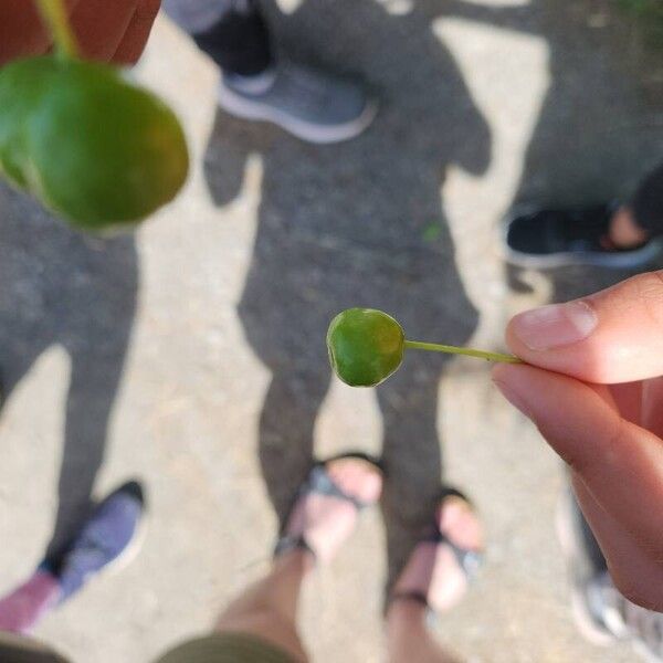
**Question:** How far from the camera would you say the black shoe located at (569,240) is? [metres]
**Answer:** 1.71 meters

**Question:** nearer the camera? the spot at (50,91) or the spot at (464,286)
**Answer:** the spot at (50,91)

**Question:** What's the depth of the gray sneaker located at (300,102) in this frame? [metres]
**Answer:** 1.74 meters

**Question:** How far apart are the purple shoe located at (100,539) and the black shoe located at (569,240) in real space, point to point? [metres]
**Answer:** 0.91 meters

**Question:** What is the true 3D distance from the spot at (126,438) to the gray sneaker located at (300,102)? [metres]
**Answer:** 0.63 meters

**Question:** Does the spot at (126,438) sit beyond the 1 meter mark from the camera? Answer yes or no.
**Answer:** yes

